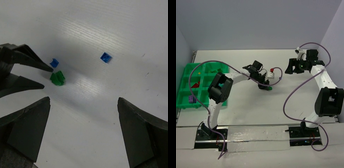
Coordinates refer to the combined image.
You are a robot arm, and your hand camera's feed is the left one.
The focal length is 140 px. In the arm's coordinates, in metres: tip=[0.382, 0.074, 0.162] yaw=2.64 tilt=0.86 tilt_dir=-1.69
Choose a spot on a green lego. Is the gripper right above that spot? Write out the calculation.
Green lego: pixel (58, 78)
Where the gripper would land: (115, 85)
Error right in the image ≈ -0.135 m
Error up in the image ≈ 0.014 m
Image right, in the arm's axes = (cos(yaw), sin(yaw)) = (cos(2.64), sin(2.64)) = (-0.877, 0.481)
Image up, in the arm's axes = (-sin(yaw), cos(yaw)) = (-0.481, -0.877)
Move = error right · image right + error up · image up = -0.135 · (-0.877, 0.481) + 0.014 · (-0.481, -0.877) = (0.112, -0.077) m
Target = tip + move = (0.382, 0.074) + (0.112, -0.077) = (0.494, -0.003) m
Length of the move = √(0.112² + (-0.077)²) = 0.136 m
Lined up (within 0.02 m)? 0.136 ≥ 0.02, so no
